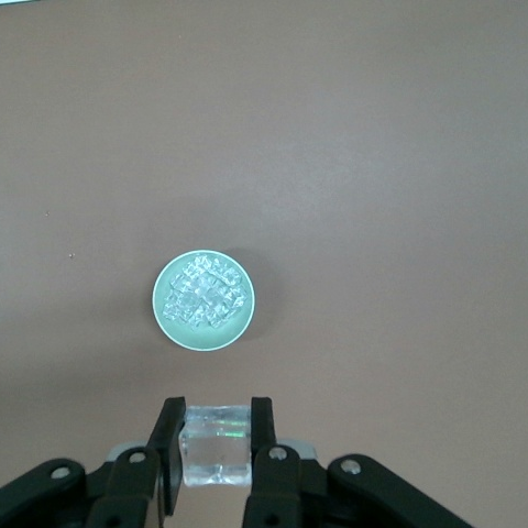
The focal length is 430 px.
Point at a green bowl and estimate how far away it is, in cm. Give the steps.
Position in the image: (205, 338)
Endpoints: (181, 255), (226, 346)
Size in pixels = √((226 - 181)² + (346 - 255)²) = 102 px
Real size ≈ 13.5 cm
Depth = focal length · real size / size in pixels = 430 · 13.5 / 102 = 56.9 cm
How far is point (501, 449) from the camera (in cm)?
63.4
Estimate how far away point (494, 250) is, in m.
0.611
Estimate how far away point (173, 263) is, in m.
0.558
